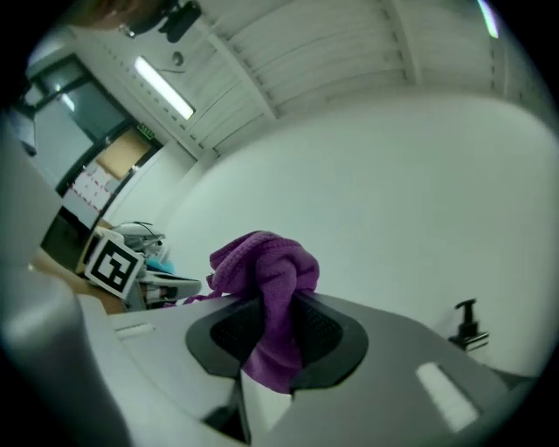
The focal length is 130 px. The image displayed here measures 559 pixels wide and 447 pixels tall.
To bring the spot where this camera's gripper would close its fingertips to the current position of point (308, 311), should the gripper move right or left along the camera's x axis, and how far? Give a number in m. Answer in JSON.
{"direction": "right", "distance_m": 0.025}

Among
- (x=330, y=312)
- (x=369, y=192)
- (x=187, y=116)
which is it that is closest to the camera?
(x=330, y=312)

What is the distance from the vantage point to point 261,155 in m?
1.005

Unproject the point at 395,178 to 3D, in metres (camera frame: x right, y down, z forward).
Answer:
(0.381, -0.147, 0.344)

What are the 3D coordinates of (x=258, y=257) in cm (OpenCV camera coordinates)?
(-1.7, 2.6, 9.7)

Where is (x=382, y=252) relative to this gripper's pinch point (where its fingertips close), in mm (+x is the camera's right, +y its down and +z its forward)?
(251, 19, 161)

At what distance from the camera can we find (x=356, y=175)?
1.425 feet

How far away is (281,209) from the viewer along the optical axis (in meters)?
0.528

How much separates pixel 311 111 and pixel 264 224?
1494mm

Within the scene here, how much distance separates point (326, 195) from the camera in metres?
0.452

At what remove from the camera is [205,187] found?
1.360m

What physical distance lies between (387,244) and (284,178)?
52.9 centimetres

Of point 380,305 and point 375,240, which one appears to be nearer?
point 380,305

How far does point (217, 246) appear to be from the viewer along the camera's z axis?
0.606 meters

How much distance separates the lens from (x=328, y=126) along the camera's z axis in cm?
78.0

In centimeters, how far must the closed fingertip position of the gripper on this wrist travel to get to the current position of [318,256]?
26.7

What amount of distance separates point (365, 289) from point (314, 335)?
257mm

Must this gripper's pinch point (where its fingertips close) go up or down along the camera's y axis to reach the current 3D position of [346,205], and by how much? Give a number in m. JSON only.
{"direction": "up", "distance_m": 0.107}

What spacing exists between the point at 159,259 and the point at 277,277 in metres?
1.380

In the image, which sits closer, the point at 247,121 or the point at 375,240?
the point at 375,240

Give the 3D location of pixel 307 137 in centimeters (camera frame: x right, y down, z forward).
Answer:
(18.6, -59.5, 81.6)

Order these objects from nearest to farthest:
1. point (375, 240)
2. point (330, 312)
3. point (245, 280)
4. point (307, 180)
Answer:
point (330, 312) < point (245, 280) < point (375, 240) < point (307, 180)

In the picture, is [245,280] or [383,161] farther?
[383,161]

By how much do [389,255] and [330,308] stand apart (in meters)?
0.298

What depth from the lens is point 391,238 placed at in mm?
270

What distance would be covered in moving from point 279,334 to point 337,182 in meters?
0.494

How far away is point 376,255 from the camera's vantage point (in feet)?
0.889
